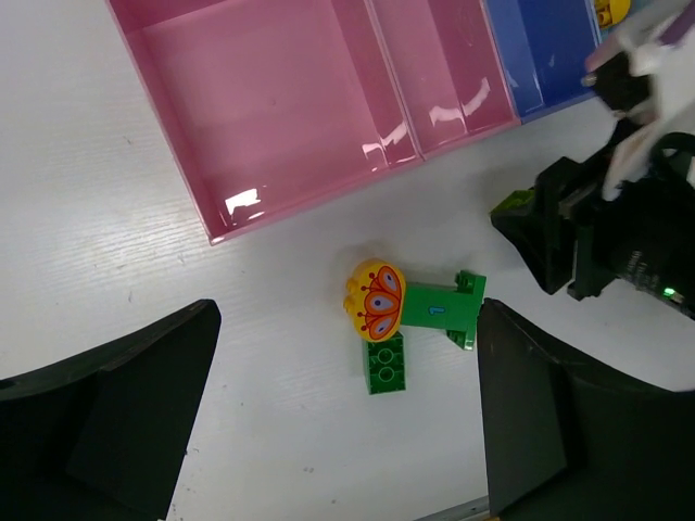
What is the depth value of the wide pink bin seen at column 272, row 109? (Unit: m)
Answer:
Looks like 0.331 m.
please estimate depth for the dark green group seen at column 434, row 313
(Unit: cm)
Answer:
About 34.4 cm.
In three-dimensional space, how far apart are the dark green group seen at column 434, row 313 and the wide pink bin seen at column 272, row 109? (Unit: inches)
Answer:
Looks like 8.1 in.
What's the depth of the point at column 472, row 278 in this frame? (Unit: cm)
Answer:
I'd estimate 35.1 cm.
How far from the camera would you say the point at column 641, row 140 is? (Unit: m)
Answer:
It's roughly 0.208 m from the lens.
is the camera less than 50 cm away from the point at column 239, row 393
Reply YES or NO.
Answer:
YES
